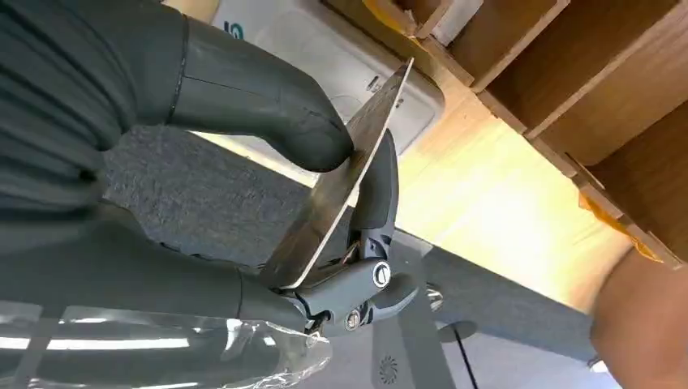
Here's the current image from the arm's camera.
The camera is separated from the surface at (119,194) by 103.9 centimetres.
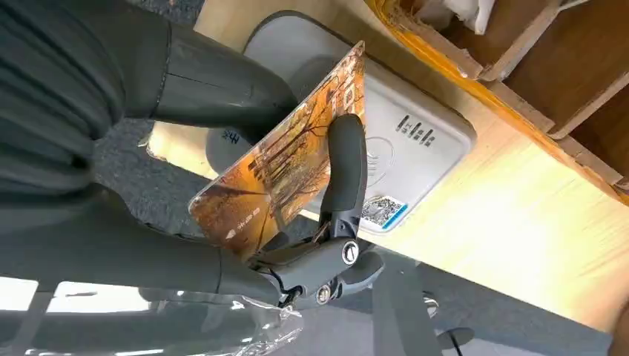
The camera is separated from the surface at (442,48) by 8.3 centimetres.
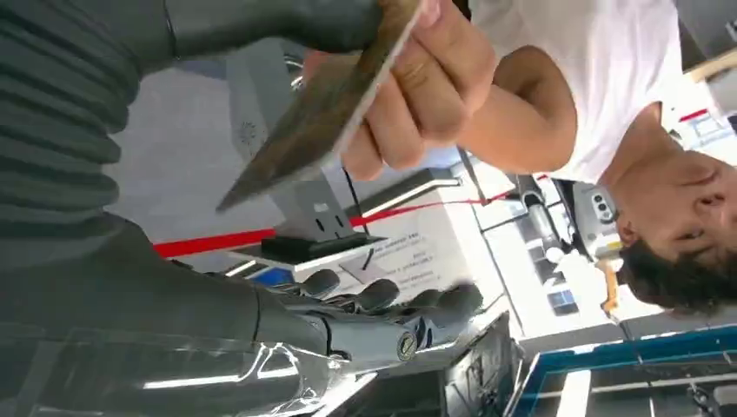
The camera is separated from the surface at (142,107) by 177.5 centimetres.
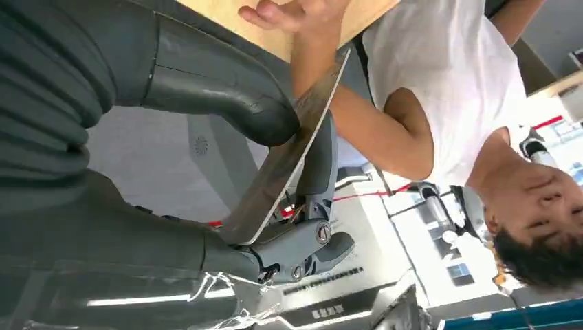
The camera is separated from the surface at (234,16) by 45.1 centimetres.
